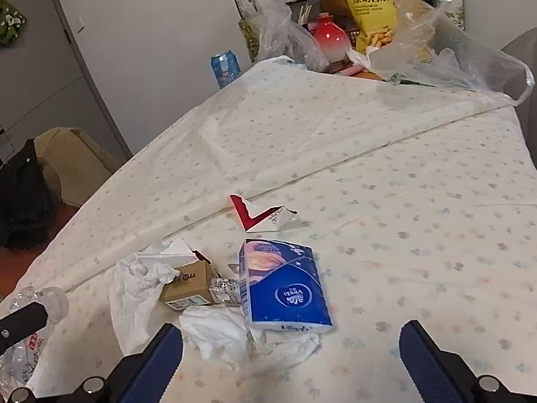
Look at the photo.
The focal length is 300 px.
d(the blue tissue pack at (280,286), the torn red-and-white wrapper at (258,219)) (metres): 0.113
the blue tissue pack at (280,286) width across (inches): 2.2
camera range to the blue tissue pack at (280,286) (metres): 0.189
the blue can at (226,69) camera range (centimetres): 62.8
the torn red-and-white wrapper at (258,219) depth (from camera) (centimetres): 28.8
